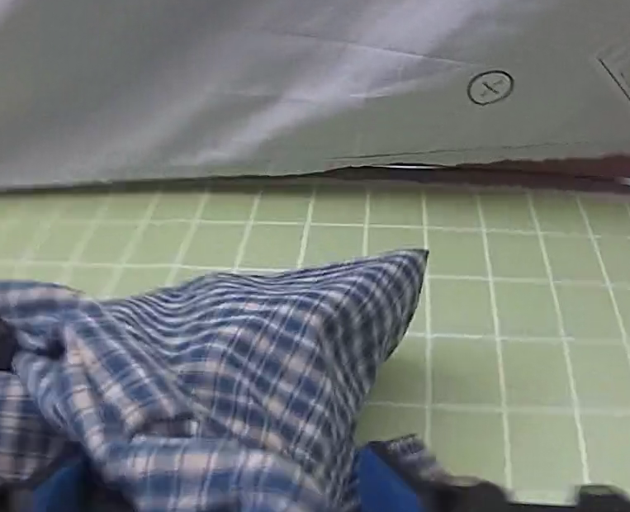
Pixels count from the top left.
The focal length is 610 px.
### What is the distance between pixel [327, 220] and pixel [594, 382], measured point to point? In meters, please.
0.210

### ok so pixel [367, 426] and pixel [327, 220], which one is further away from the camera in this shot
pixel [327, 220]

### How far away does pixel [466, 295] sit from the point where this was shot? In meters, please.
0.358

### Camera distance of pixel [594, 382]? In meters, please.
0.298

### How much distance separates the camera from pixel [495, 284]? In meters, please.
0.363

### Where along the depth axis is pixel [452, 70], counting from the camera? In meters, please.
0.362

